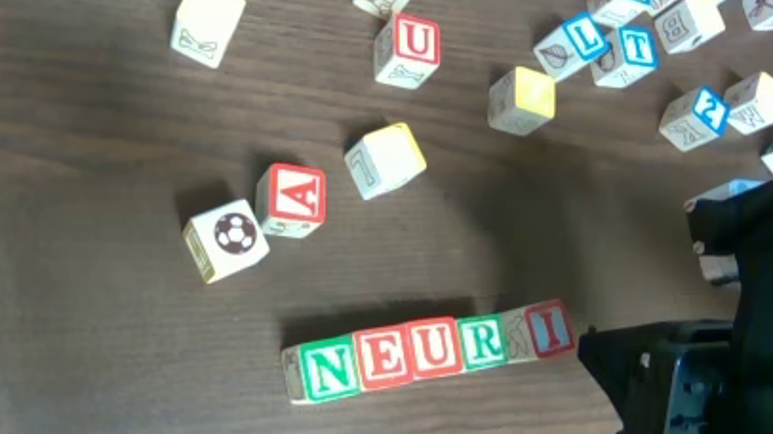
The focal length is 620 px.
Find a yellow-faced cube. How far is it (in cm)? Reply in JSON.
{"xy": [522, 90], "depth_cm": 38.6}
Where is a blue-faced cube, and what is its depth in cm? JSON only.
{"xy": [574, 46], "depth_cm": 41.2}
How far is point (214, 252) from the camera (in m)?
0.298
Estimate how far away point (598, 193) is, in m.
0.428
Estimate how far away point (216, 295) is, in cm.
32.5
